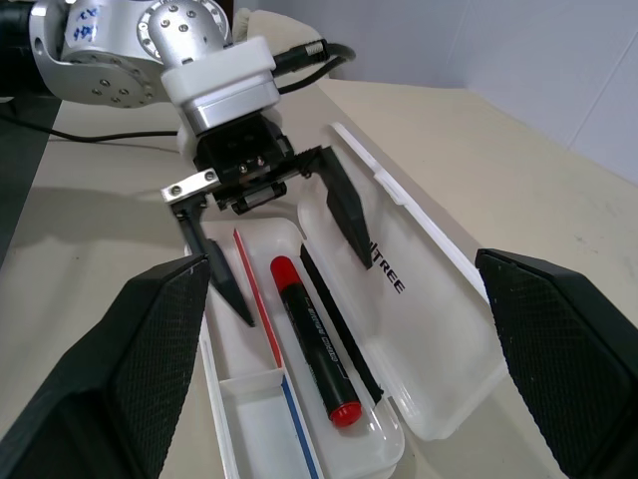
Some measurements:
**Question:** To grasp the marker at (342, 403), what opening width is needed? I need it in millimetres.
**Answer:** 17 millimetres.

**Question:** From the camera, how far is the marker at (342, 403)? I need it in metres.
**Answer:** 0.210 metres.

